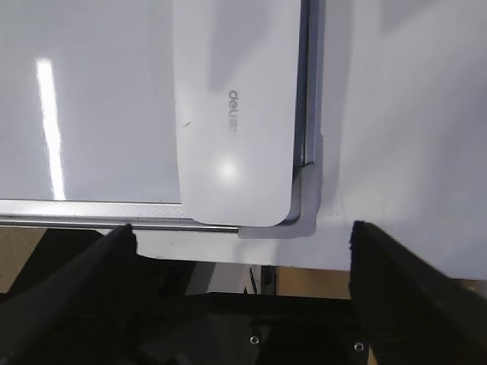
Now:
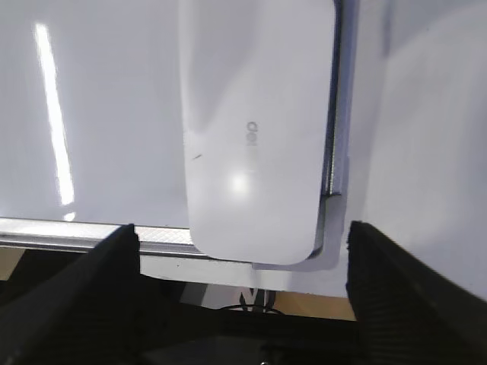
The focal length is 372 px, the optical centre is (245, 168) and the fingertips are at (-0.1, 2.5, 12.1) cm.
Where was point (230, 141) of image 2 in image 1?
[215, 110]
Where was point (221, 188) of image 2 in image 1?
[208, 158]
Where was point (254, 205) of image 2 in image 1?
[237, 173]
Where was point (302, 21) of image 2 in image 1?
out of view
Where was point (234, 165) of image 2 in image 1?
[219, 136]
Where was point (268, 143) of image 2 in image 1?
[247, 109]
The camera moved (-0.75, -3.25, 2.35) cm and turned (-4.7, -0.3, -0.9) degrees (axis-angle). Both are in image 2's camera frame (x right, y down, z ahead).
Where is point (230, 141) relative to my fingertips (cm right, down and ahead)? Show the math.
Match in image 1: (215, 110)
Lens distortion: small
Without the rotation = (215, 110) rotated by (4.7, 0.3, 0.9) degrees = (218, 78)
Shift in y = 78 - 141 = -63 px
Pixels from centre = 78 - 168 = -90 px
Depth = (focal length · move down - pixels from centre · move ahead) / shift = (372 · (-3.25) - (-90) · 2.35) / (-63) = (-1209 - (-211.5)) / (-63) = -997.5 / (-63) = 15.8 cm
Right of the camera = (x - centre x) · depth / focal length = (230 - 245) · 15.8 / 372 = -0.6 cm
Down from the camera = (y - centre y) · depth / focal length = (141 - 168) · 15.8 / 372 = -1.1 cm
From the fingertips = (right, down, depth) - fingertips = (-0.6, -1.1, 15.8) - (-0.1, 2.5, 12.1) = (-0.5, -3.6, 3.7) cm
Would the fingertips close on that exact spot? no
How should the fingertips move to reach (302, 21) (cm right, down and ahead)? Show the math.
Match in image 1: out of view, so can't triangulate
Depth ≈ 14.4 cm
Right of the camera = (x - centre x) · depth / focal length = (302 - 245) · 14.4 / 372 = 2.2 cm
Down from the camera = (y - centre y) · depth / focal length = (21 - 168) · 14.4 / 372 = -5.7 cm
From the fingertips = (right, down, depth) - fingertips = (2.2, -5.7, 14.4) - (-0.1, 2.5, 12.1) = (2.3, -8.2, 2.3) cm
Would the fingertips close on that exact spot? no
